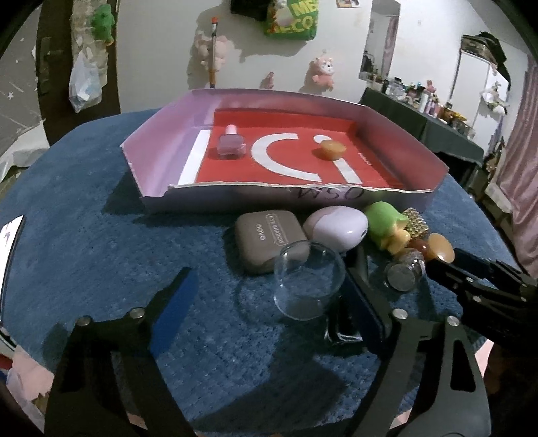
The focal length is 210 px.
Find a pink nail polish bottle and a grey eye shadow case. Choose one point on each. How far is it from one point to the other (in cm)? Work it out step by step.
Pink nail polish bottle: pixel (230, 145), depth ≈ 24.1 cm
Grey eye shadow case: pixel (266, 239), depth ≈ 14.0 cm
Offset in the image plane ≈ 11.0 cm
Depth offset = 24.1 − 14.0 = 10.1 cm
Straight-line distance = √(offset in the image plane² + depth offset²) = √(11.0² + 10.1²) = 14.9 cm
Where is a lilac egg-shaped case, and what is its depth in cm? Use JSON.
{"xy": [336, 227], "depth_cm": 14.0}
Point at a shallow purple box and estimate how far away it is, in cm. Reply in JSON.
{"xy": [168, 134], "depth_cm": 21.6}
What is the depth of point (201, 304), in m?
0.118
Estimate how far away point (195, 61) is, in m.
1.007
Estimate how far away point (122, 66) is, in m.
0.856
